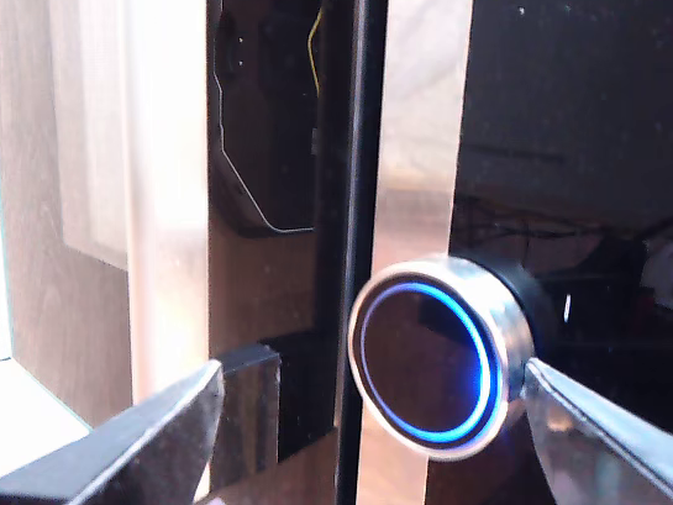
Input: Which one is more in the foreground, pixel (x=371, y=133) or pixel (x=220, y=238)?
Output: Pixel (x=371, y=133).
Input: What is the distance between the camera and pixel (x=201, y=410)?
Output: 11.7 cm.
Input: How far off is pixel (x=368, y=185) from whoever took this picture?
Output: 16.6 cm.
Input: What is the Euclidean distance between pixel (x=527, y=124) and pixel (x=595, y=247)?
Output: 3.2 cm.
Input: quick q: pixel (x=498, y=364) under 7 cm from the cam?
Output: No.
Input: Need depth of pixel (x=527, y=124) from the camera.
Output: 12.9 cm.
Input: What's the z-distance of pixel (x=595, y=247) from the camera?
Output: 12.3 cm.
